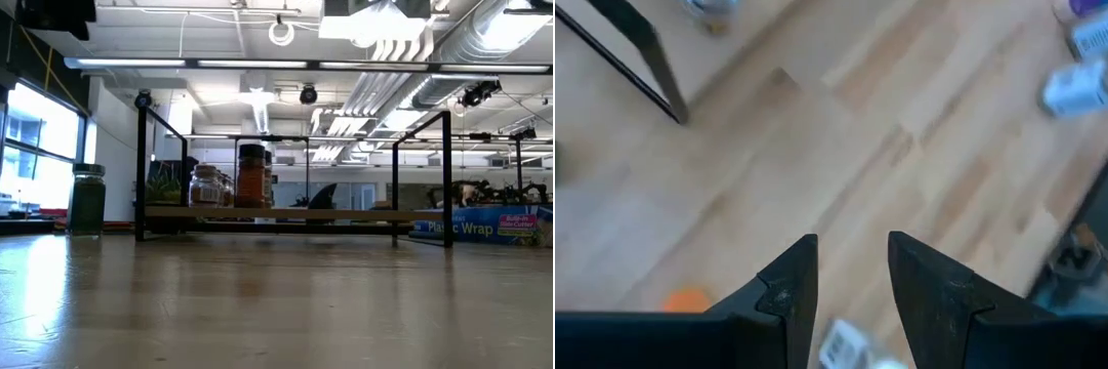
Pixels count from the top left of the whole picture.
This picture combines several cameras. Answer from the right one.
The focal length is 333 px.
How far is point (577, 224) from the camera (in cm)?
27.5
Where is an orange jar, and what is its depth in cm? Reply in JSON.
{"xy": [686, 300], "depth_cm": 29.9}
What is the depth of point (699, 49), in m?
0.264
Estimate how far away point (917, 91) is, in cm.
37.9
